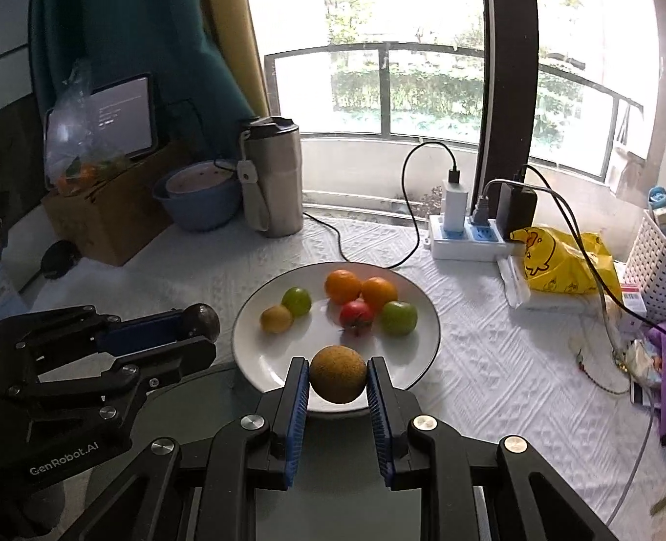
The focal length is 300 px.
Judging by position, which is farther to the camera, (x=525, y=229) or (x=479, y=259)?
(x=479, y=259)

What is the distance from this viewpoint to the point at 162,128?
1.535 feet

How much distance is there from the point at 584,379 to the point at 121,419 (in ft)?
1.108

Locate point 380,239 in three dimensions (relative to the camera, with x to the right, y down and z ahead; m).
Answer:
(0.065, -0.043, 0.407)

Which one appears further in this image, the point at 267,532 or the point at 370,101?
the point at 370,101

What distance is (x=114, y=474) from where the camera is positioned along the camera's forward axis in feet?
0.516

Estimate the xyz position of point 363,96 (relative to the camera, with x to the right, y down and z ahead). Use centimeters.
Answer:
(18.7, -108.9, 164.7)

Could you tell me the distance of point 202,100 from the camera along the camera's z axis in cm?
45.5

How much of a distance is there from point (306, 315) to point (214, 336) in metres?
0.145

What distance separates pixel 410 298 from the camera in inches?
10.89

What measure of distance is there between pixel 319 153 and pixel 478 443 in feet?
6.447

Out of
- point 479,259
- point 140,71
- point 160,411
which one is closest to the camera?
point 160,411

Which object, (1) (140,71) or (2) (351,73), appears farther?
(2) (351,73)

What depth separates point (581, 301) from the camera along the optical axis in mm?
246

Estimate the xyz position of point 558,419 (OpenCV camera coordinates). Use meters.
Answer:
(0.188, 0.120, 0.174)

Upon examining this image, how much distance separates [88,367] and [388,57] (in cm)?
191.5

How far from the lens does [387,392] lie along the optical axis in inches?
3.63

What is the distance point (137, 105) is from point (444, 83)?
1650 millimetres

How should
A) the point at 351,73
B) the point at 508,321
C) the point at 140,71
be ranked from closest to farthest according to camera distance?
the point at 508,321
the point at 140,71
the point at 351,73

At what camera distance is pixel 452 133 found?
5.285 feet

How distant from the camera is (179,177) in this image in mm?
449

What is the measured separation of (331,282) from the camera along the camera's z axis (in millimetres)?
296

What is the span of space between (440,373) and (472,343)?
0.048 m
